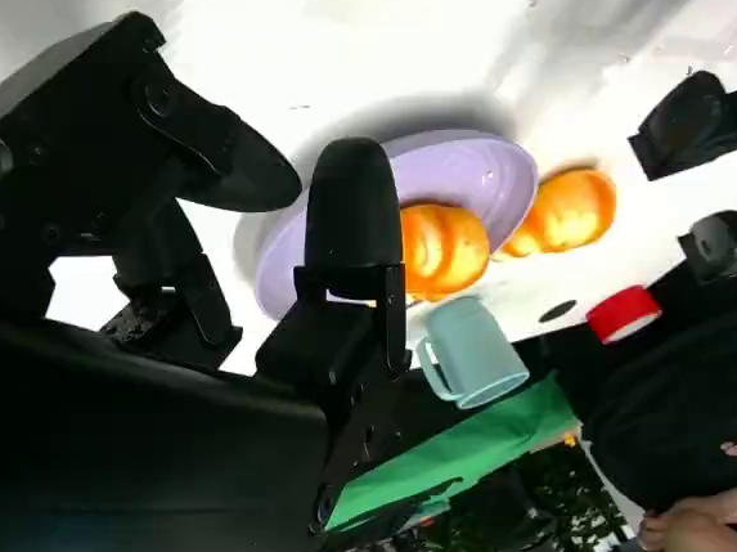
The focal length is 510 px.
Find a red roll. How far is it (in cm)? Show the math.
Position in the image: (630, 309)
Edge pixels: (613, 296), (633, 331)
Span in the image = √((633 - 613)² + (331 - 296)²) = 40 px
Physical span ≈ 6.2 cm
Distance = focal length × physical span / span in the image = 510 × 6.2 / 40 = 79.0 cm
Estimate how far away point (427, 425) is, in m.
0.99
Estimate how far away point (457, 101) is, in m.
0.27
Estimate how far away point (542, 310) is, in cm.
67.1
